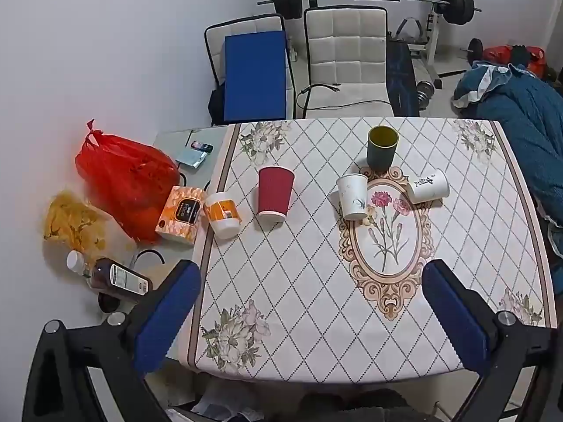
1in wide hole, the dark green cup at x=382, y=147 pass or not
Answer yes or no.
no

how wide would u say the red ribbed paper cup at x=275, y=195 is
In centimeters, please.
7.6

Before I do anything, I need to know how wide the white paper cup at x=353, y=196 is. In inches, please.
2.5

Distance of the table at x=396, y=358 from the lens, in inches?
17.4

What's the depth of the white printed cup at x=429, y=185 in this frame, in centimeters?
58.7

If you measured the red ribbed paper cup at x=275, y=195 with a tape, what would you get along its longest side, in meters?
0.129

